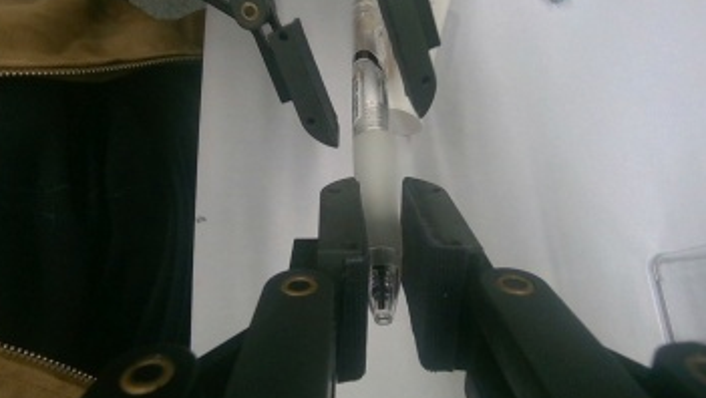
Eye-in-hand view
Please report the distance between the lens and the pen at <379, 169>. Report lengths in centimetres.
It's roughly 9.2 centimetres from the lens.
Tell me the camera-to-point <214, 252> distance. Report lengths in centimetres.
Close to 22.2 centimetres.
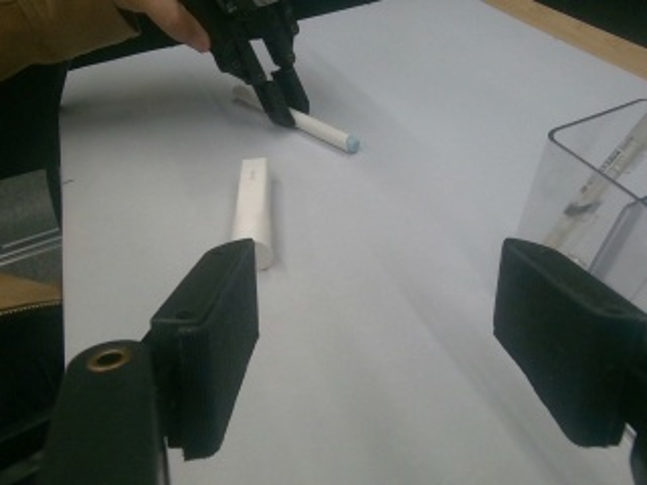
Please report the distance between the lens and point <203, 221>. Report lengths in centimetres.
It's roughly 29.9 centimetres from the lens.
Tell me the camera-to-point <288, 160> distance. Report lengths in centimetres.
Close to 34.1 centimetres.
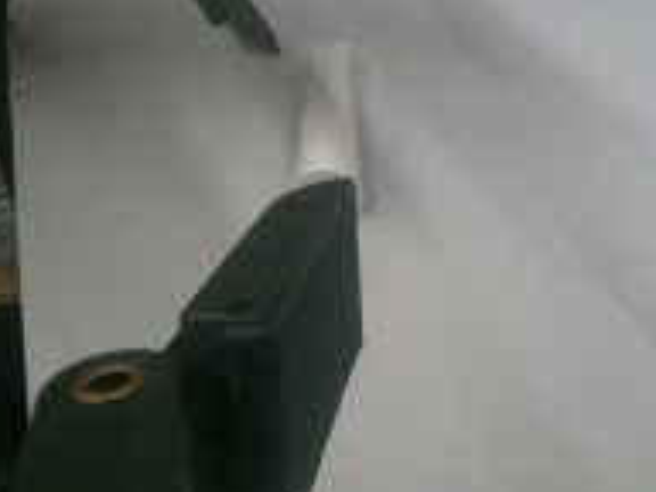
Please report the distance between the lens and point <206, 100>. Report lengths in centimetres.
It's roughly 34.8 centimetres from the lens.
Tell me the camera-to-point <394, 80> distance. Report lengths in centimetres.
Close to 33.3 centimetres.
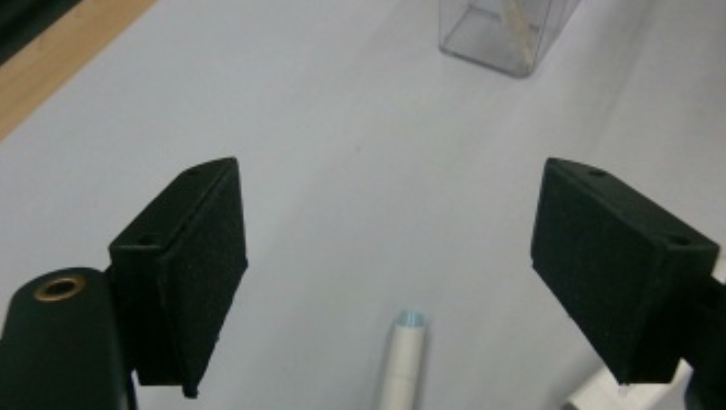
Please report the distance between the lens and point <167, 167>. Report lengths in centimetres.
It's roughly 28.1 centimetres from the lens.
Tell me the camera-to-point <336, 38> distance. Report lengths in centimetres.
Close to 31.8 centimetres.
